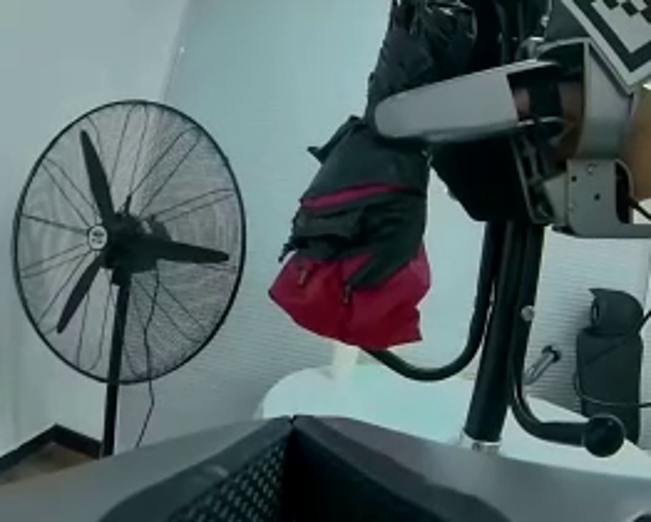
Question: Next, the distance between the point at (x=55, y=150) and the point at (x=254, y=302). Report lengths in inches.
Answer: 34.7 in

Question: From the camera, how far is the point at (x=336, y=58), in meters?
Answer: 1.412 m

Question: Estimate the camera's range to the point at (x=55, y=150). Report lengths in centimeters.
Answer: 95.6 cm

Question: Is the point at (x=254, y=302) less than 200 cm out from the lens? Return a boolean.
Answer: true

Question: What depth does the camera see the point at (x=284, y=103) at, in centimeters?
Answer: 142.0 cm

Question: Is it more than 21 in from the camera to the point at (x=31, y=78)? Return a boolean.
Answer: true

